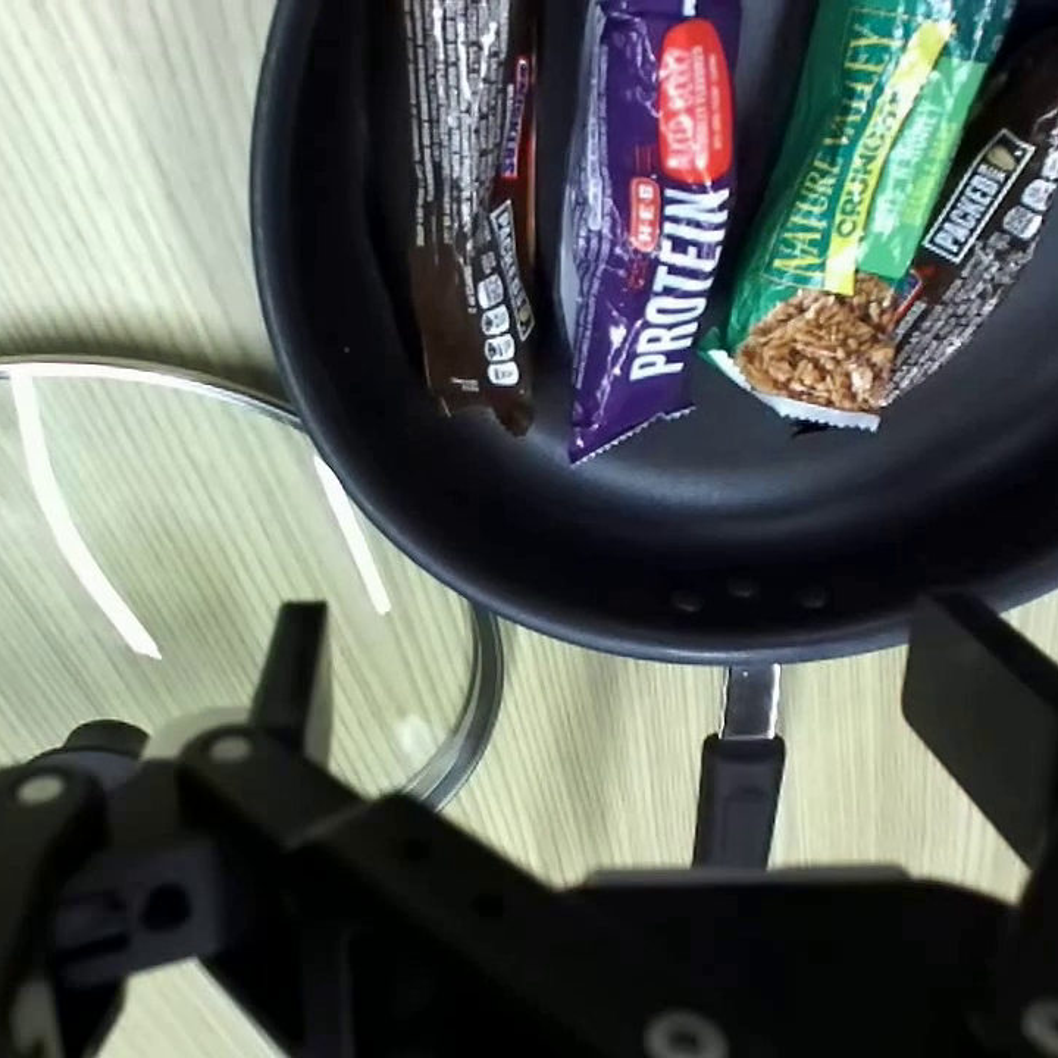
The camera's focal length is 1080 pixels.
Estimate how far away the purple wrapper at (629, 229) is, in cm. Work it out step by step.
Real size ≈ 4.2 cm
Edges: (564, 225), (725, 236)
Size in pixels = √((725 - 564)² + (236 - 225)²) = 161 px
Distance = focal length × real size / size in pixels = 1080 × 4.2 / 161 = 28.2 cm
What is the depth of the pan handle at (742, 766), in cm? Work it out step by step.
Real size ≈ 2.7 cm
Edges: (702, 763), (784, 770)
Size in pixels = √((784 - 702)² + (770 - 763)²) = 82 px
Distance = focal length × real size / size in pixels = 1080 × 2.7 / 82 = 35.6 cm
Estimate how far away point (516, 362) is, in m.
0.298
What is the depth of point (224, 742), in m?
0.116
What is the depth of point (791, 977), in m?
0.086
